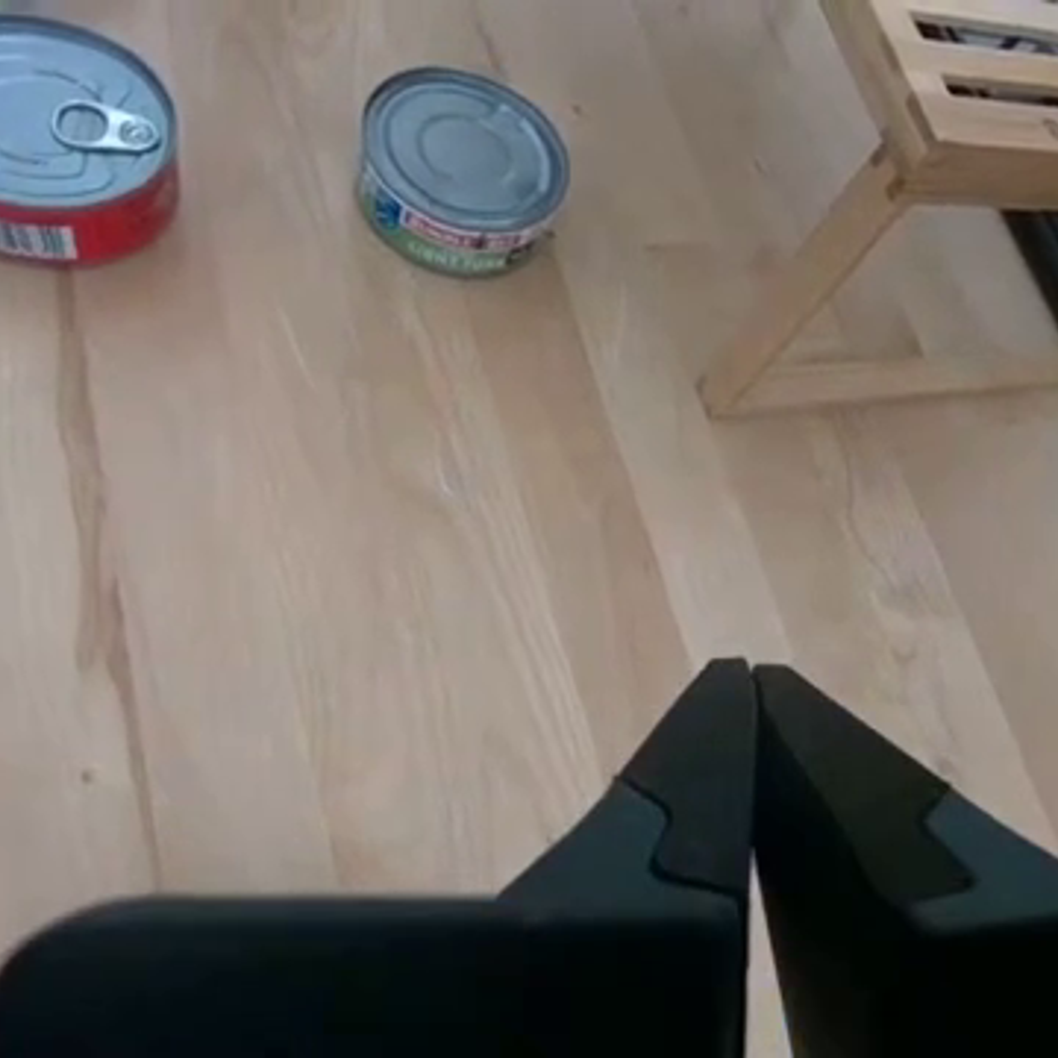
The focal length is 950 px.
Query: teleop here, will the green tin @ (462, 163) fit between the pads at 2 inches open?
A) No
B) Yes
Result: A
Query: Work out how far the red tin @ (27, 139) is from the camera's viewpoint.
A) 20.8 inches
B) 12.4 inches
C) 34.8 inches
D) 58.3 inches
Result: B
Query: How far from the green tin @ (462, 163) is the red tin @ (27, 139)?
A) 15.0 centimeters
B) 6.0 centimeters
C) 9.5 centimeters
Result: A
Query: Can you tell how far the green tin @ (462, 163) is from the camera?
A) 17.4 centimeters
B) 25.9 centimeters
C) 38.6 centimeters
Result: C
